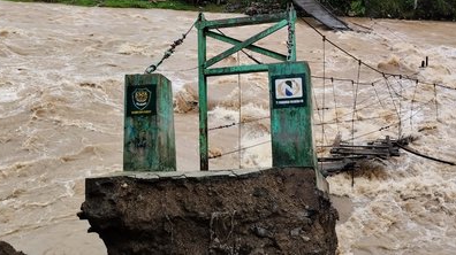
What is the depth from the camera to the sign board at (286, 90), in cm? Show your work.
Opposite edges: (270, 90), (307, 90)
True size parallel to the image plane ≈ 28.6 cm
Apparent size = 307 − 270 = 37 px
Focal length ≈ 560 px
Distance from the camera = focal length × true size / apparent size = 560 × 28.6 / 37 = 432.9 cm
